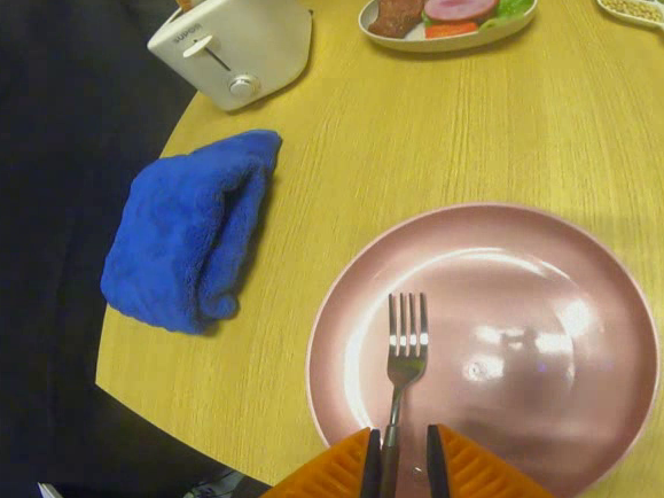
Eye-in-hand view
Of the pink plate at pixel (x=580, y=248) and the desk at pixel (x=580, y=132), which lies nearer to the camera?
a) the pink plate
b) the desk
a
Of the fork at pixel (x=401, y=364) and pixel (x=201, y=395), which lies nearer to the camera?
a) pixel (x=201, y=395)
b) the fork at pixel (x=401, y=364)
b
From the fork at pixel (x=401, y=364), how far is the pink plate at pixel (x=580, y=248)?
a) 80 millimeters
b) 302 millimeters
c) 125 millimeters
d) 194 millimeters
c
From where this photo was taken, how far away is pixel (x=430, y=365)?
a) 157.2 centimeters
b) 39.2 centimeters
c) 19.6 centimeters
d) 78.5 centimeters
c
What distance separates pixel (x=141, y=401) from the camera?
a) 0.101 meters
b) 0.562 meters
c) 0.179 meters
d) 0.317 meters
d
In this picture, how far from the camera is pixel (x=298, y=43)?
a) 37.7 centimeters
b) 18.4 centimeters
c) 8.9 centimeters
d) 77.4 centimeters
a
